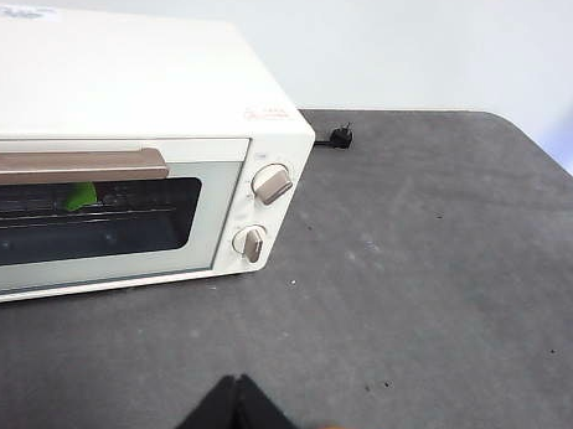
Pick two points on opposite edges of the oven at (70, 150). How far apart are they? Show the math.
Actual span ≈ 26.3 cm
Endpoints: (61, 292), (80, 11)
Apparent span = √((80 - 61)² + (292 - 11)²) = 282 px
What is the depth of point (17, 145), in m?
0.394
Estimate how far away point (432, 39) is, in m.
0.962
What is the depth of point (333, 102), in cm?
99.2
